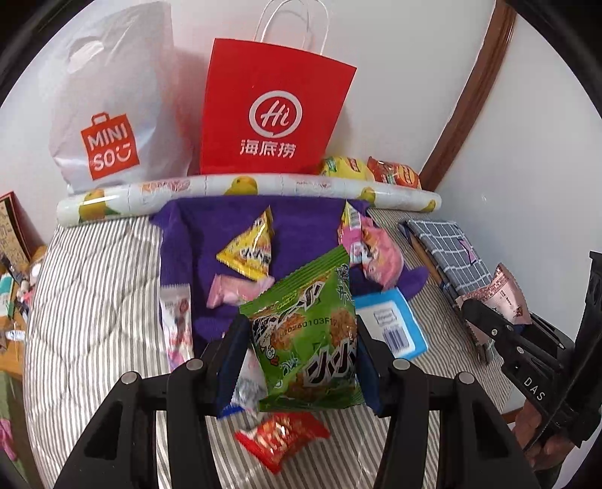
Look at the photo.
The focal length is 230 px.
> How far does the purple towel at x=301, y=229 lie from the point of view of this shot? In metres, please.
0.376 m
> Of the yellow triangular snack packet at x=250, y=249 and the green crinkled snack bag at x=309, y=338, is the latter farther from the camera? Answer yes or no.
no
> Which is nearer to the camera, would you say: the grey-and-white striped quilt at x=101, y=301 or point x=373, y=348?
point x=373, y=348
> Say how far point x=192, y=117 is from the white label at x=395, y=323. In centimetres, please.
46.8 cm
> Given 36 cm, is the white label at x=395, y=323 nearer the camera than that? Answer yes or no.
yes
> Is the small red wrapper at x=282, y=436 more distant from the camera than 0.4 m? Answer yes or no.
no
